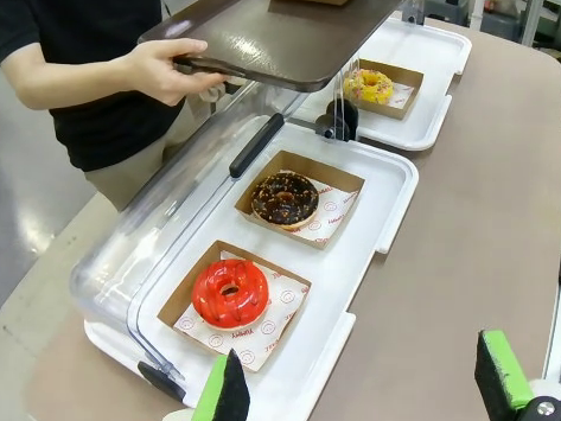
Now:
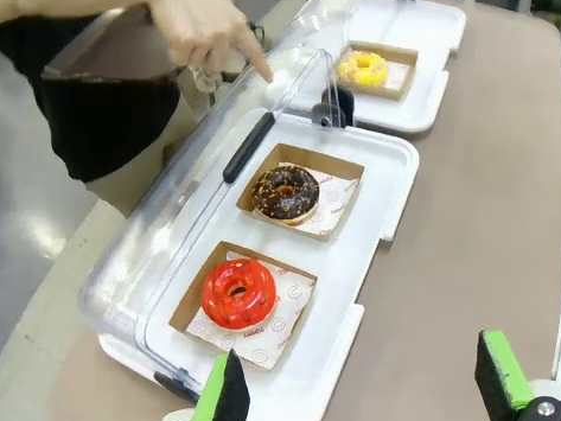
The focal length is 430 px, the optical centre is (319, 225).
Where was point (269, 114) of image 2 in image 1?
[279, 115]
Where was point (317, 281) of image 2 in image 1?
[310, 287]
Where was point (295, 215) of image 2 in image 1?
[293, 221]
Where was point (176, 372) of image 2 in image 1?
[161, 364]
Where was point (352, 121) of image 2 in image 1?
[355, 135]
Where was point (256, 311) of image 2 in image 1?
[248, 311]
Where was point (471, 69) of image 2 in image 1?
[473, 95]
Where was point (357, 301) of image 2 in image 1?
[349, 310]
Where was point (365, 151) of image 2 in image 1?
[366, 165]
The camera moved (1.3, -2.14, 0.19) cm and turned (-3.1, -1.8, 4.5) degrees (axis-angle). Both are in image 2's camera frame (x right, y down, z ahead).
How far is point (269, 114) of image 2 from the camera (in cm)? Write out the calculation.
In image 1: (279, 115)
Lens distortion: small
With the camera's turn undone = (279, 115) rotated by (3.1, 1.8, -4.5) degrees = (283, 93)
Parallax in y = 93 - 114 = -21 px
Pixels from centre = 93 - 225 = -132 px
Depth = (focal length * move down - pixels from centre * move ahead) / parallax = (430 * (-2.14) - (-132) * 0.19) / (-21) = (-920.2 - (-25.08)) / (-21) = -895.12 / (-21) = 42.6 cm
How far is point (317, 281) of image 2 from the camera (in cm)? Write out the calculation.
In image 1: (310, 287)
Lens distortion: small
With the camera's turn undone = (310, 287) rotated by (3.1, 1.8, -4.5) degrees = (327, 263)
Parallax in y = 263 - 281 = -18 px
Pixels from centre = 263 - 225 = 38 px
Depth = (focal length * move down - pixels from centre * move ahead) / parallax = (430 * (-2.14) - 38 * 0.19) / (-18) = (-920.2 - 7.22) / (-18) = -927.42 / (-18) = 51.5 cm
